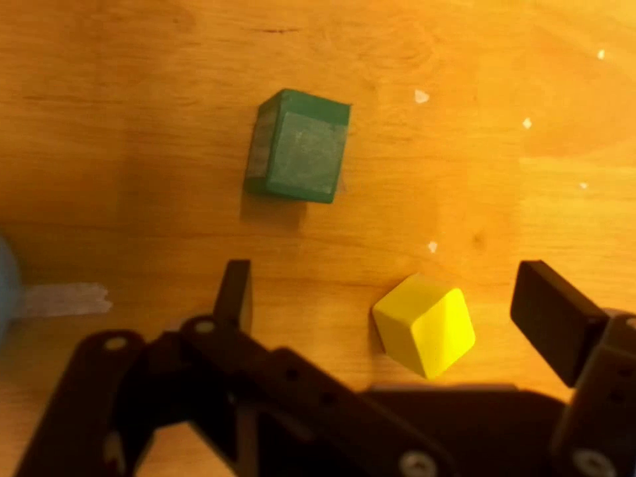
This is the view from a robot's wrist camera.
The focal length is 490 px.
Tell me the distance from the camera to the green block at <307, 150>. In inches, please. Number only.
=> 7.5
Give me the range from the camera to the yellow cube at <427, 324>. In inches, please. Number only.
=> 8.7
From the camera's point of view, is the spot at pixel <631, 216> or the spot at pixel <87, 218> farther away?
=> spot at pixel <631, 216>
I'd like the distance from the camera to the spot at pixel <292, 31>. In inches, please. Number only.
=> 8.8
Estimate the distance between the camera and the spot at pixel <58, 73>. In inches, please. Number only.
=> 7.7
